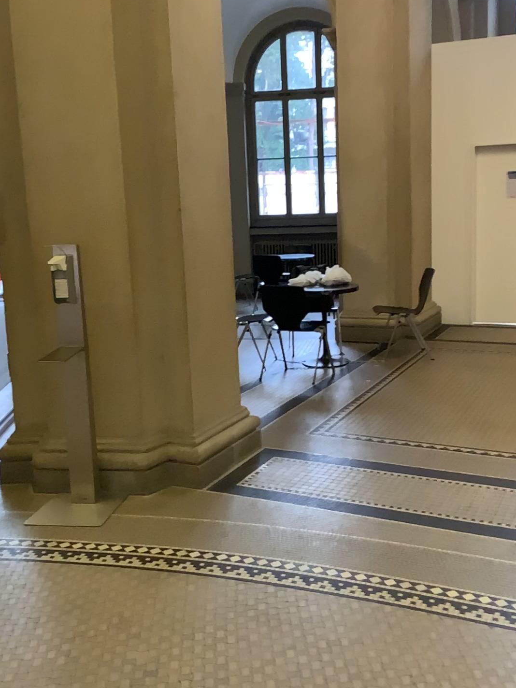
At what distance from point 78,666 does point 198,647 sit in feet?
1.32

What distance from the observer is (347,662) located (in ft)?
8.52

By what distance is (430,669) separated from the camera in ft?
8.31

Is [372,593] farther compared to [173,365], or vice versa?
[173,365]

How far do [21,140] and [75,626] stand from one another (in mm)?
2441

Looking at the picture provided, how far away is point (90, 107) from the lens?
3.90 metres

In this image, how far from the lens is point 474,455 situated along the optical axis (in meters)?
4.42

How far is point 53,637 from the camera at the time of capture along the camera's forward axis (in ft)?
9.32

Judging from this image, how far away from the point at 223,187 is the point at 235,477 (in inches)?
64.8

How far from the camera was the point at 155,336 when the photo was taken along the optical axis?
416 cm

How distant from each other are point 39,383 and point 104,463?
2.00 ft

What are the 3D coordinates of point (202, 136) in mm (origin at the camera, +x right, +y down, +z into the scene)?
(-304, -1132, 4194)

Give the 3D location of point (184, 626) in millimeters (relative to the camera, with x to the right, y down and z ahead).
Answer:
(-267, 1026, 2863)

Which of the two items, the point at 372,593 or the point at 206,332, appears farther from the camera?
the point at 206,332

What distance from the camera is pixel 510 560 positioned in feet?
10.5

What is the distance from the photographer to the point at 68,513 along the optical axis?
3911 mm

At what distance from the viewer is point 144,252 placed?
4101mm

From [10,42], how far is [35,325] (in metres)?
1.48

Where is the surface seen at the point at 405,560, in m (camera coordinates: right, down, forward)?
(0.62, 0.91, 3.26)

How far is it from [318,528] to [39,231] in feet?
6.87
